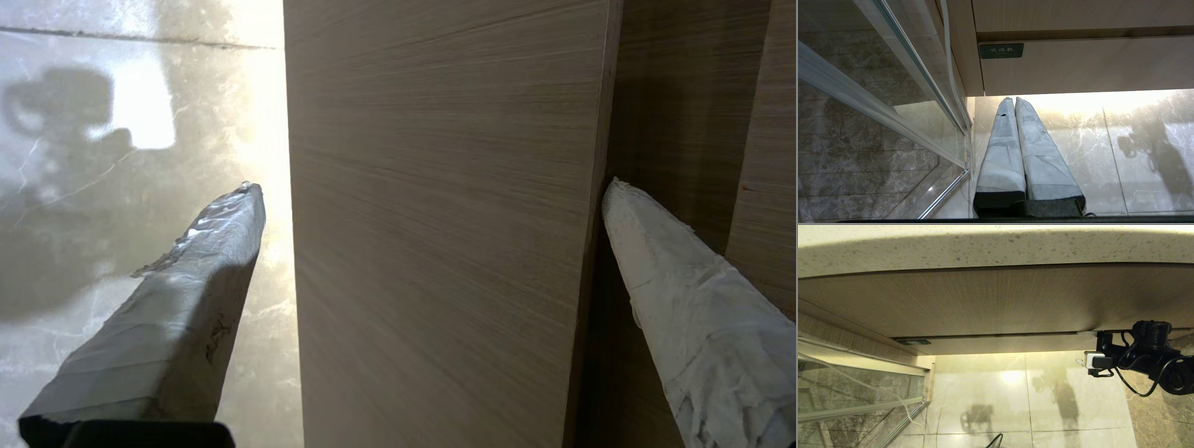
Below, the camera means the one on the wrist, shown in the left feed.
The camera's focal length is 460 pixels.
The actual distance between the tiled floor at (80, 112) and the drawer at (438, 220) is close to 44.4 cm.
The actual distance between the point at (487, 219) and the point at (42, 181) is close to 48.4 cm.
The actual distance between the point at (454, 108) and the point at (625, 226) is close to 7.4 cm.
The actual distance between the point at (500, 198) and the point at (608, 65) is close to 4.9 cm.
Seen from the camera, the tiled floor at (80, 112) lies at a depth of 45.4 cm.
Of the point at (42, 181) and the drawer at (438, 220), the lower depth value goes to the drawer at (438, 220).
